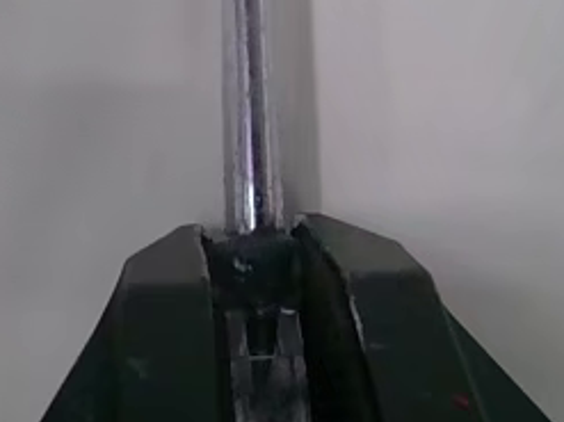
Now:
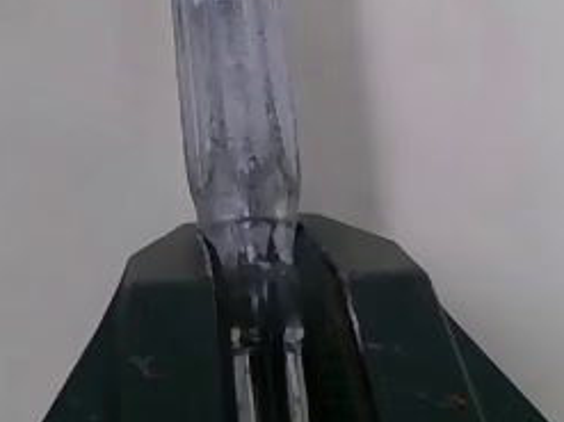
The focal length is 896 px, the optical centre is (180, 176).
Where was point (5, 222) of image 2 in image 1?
[191, 199]
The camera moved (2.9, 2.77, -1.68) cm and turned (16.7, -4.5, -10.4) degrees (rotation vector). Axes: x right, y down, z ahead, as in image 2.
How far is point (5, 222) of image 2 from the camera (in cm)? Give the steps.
Same point in image 1: (191, 199)
Lens distortion: small
Without the rotation = (191, 199) rotated by (-16.7, 4.5, 10.4) degrees = (235, 478)
Disparity in y = 478 - 222 = 256 px
Pixels from centre = 478 - 176 = 302 px
Depth = (focal length × move down - pixels from centre × move ahead) / disparity = (896 × 2.77 - 302 × (-1.68)) / 256 = (2481.92 - (-507.36)) / 256 = 2989.28 / 256 = 11.7 cm
